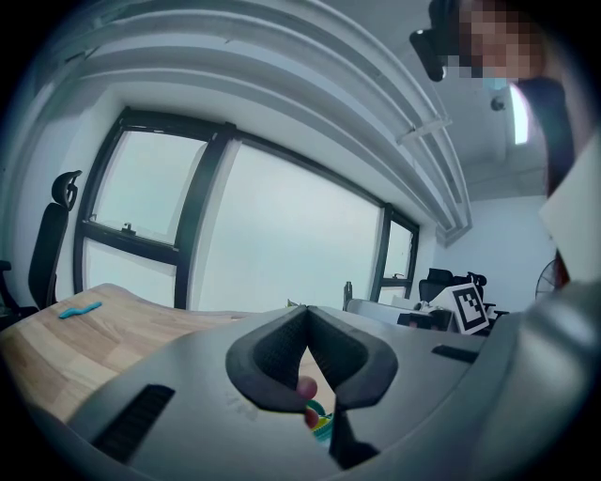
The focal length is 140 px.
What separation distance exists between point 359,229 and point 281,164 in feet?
3.004

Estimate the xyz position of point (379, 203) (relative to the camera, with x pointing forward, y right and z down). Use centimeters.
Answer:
(140.8, 84.7, -38.5)

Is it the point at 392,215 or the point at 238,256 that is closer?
the point at 238,256

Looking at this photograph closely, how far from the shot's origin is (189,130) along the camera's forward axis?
64.9 centimetres

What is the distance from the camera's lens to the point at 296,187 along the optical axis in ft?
3.441

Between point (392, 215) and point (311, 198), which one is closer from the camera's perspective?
point (311, 198)

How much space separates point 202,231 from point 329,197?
98.8 cm

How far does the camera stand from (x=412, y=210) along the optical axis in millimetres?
1412

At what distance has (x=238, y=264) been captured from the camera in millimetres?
878

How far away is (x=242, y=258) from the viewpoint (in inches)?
35.07

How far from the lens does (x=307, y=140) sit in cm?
82.9

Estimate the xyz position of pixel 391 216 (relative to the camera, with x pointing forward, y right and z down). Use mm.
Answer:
(1435, 1002, -250)

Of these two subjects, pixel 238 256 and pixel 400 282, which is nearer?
pixel 238 256

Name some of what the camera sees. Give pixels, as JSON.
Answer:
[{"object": "teal pen", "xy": [79, 311]}, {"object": "pouch", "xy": [320, 424]}]

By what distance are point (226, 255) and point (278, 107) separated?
945mm

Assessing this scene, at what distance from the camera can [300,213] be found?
3.487 ft

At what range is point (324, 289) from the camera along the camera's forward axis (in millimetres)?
1153

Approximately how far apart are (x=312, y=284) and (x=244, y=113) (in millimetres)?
1274
